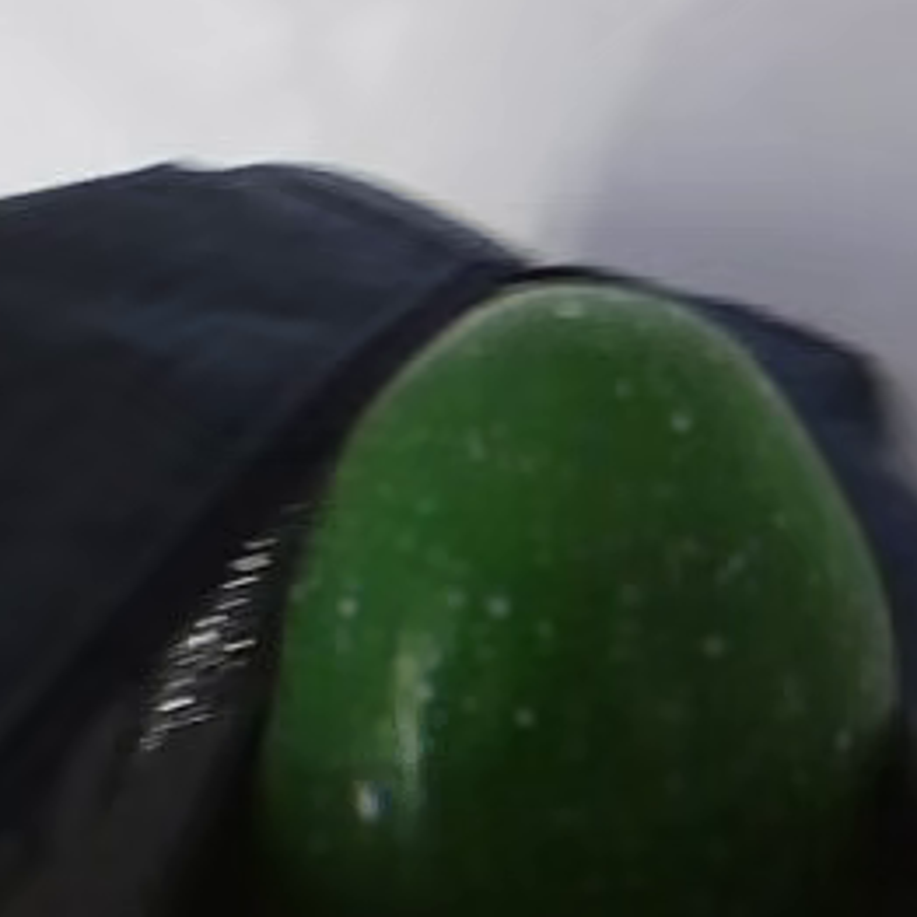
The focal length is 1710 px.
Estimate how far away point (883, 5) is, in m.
0.340
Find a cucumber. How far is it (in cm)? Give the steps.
Pixel: (582, 638)
Edges: (258, 813), (857, 866)
Size in pixels = sqrt((857 - 258)**2 + (866 - 813)**2) = 601 px
True size ~ 3.6 cm
Distance from the camera = focal length * true size / size in pixels = 1710 * 3.6 / 601 = 10.2 cm
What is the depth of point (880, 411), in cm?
33.2
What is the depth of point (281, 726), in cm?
10.4
